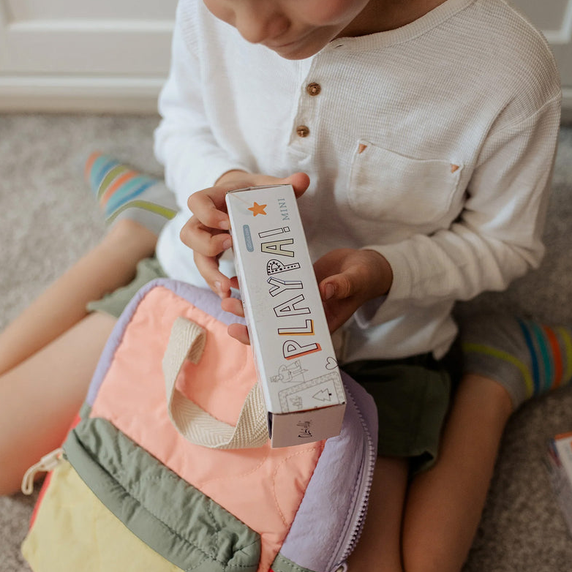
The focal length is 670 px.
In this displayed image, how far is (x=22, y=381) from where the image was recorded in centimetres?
78

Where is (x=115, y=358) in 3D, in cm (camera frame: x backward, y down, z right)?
(-70, 8, -18)

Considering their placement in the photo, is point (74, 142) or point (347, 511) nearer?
point (347, 511)

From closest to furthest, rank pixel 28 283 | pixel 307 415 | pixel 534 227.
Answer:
1. pixel 307 415
2. pixel 534 227
3. pixel 28 283

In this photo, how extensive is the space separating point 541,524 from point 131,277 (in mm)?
588

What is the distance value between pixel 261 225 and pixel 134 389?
26 centimetres

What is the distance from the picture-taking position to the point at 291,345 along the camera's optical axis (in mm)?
451

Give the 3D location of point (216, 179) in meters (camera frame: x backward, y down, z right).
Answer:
(-0.66, -0.10, -0.07)

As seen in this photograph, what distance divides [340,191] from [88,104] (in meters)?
0.65

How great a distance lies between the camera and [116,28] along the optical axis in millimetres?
964

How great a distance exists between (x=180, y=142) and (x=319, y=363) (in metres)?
0.38

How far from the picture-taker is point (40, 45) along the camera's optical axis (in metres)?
1.00

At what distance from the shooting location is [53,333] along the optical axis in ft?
2.74

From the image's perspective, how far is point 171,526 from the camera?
24.0 inches

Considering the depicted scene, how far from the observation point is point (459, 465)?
0.73 metres

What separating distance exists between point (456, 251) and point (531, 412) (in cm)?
32

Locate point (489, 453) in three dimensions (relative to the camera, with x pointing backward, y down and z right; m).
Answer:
(-0.75, 0.19, 0.23)

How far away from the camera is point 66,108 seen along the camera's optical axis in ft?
3.70

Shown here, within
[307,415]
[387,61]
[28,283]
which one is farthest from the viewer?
[28,283]

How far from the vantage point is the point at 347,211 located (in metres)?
0.66

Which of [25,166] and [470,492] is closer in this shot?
[470,492]

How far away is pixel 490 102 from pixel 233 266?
0.31m

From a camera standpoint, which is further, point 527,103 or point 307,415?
point 527,103
